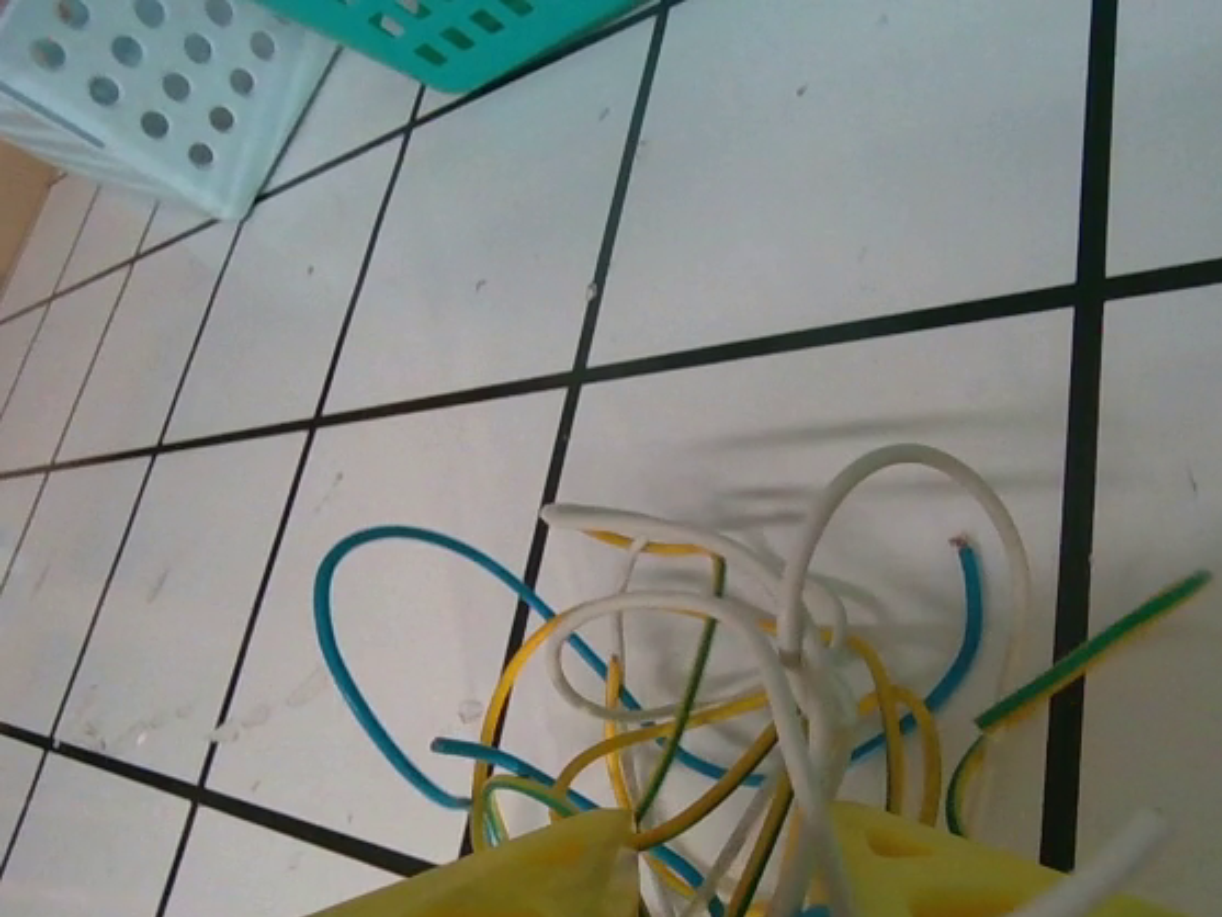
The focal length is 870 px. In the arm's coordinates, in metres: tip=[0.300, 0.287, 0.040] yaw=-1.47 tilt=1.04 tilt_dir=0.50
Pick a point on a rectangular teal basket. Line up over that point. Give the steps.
Rectangular teal basket: pixel (455, 44)
Going straight down, the gripper lands at: (845, 873)
Offset right in the picture ≈ -0.075 m
Offset up in the picture ≈ 0.200 m
Picture right, in the arm's axes = (cos(yaw), sin(yaw)) = (cos(-1.47), sin(-1.47)) = (0.101, -0.995)
Picture up, in the arm's axes = (-sin(yaw), cos(yaw)) = (0.995, 0.101)
Move = offset right × picture right + offset up × picture up = -0.075 × (0.101, -0.995) + 0.200 × (0.995, 0.101) = (0.191, 0.095) m
Target = tip + move = (0.300, 0.287) + (0.191, 0.095) = (0.491, 0.382) m
Distance to move = √(0.191² + 0.095²) = 0.213 m
Lined up already (within 0.02 m)? 0.213 ≥ 0.02, so no
